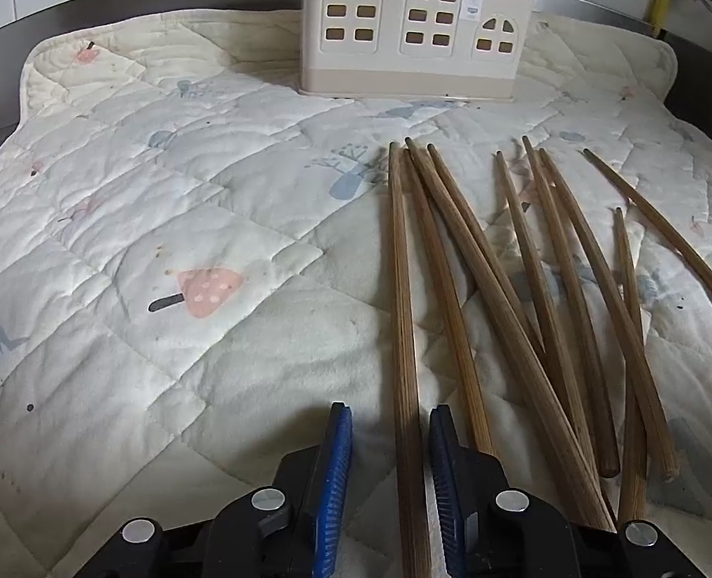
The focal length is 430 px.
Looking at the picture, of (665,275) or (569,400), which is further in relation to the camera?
(665,275)

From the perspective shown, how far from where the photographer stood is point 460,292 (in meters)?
0.17

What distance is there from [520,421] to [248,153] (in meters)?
0.21

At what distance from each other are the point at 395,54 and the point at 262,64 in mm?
146

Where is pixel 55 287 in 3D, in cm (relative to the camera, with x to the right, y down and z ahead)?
(-13.6, -0.2, 16.0)

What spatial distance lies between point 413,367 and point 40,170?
292mm

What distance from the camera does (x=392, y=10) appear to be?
0.28 metres

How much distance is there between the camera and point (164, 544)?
0.06 m

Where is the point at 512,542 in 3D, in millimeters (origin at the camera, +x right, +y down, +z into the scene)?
(27, 44, 62)

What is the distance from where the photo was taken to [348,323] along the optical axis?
15.4 cm

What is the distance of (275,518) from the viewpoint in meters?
0.07

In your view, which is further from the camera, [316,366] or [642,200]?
[642,200]

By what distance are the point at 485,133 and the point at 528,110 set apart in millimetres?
93

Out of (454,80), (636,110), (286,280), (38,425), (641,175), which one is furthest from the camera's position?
(636,110)

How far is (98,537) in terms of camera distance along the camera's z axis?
92mm

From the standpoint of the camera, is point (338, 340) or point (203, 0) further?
point (203, 0)

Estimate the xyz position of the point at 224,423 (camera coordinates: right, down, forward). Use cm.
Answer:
(-4.1, 4.0, 12.4)

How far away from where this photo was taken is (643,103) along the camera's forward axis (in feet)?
1.40

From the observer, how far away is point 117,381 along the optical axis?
130 mm

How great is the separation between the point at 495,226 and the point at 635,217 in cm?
10.4

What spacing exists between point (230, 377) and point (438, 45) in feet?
0.98

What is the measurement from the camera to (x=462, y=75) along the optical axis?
0.33 metres

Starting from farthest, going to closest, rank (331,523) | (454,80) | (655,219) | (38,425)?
(454,80) > (655,219) > (38,425) > (331,523)
